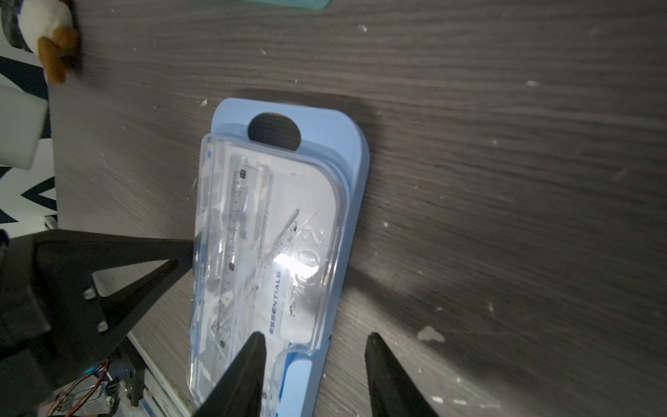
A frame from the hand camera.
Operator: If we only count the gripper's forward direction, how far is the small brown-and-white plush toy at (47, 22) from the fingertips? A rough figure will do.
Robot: about 26 centimetres
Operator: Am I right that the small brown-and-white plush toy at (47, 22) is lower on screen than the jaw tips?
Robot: no
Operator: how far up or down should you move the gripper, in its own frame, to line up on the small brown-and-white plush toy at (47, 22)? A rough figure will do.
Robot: 15 centimetres up
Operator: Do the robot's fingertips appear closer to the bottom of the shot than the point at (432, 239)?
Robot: yes
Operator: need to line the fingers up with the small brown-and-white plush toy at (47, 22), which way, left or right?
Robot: left
